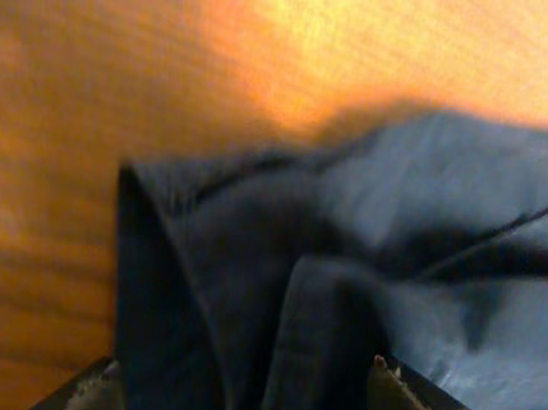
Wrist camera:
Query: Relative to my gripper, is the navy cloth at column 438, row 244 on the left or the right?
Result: right
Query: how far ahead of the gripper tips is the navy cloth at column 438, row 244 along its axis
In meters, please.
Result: 0.069 meters
